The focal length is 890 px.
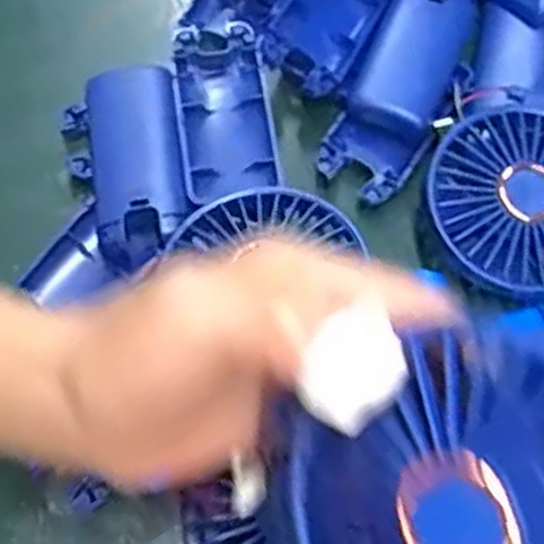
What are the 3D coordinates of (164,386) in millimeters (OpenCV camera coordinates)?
(-27, 28, 228)

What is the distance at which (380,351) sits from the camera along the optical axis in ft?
0.680

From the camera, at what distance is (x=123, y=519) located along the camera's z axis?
1.272ft

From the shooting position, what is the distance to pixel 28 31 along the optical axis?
0.469 metres

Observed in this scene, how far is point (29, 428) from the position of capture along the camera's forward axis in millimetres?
260

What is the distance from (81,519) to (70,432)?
0.495 feet

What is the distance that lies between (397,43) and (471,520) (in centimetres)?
30.3

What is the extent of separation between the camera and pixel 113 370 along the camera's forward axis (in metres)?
0.224

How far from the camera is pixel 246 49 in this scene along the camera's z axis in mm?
439

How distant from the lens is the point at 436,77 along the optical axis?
0.449 meters

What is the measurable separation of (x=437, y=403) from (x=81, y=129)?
282 millimetres

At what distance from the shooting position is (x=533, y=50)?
460 millimetres

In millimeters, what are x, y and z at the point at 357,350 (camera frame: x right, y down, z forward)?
(19, 17, 207)

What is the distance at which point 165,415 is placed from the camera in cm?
24.2

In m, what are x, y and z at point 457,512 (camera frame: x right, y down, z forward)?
(0.040, 0.052, 0.201)
